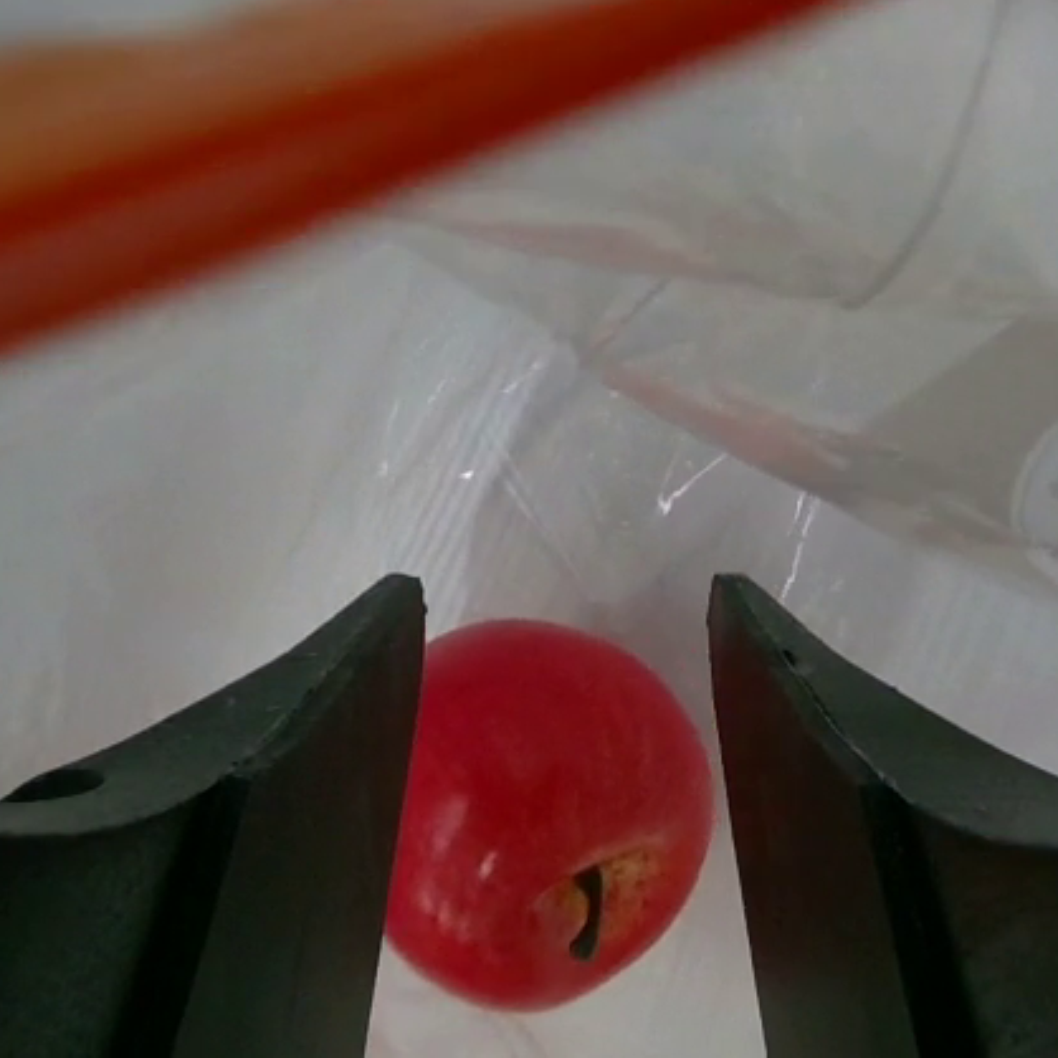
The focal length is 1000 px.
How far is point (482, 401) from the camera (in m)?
0.27
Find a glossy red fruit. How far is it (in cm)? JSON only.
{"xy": [558, 806], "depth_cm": 17.9}
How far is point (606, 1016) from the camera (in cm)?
26.0
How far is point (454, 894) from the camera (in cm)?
17.4
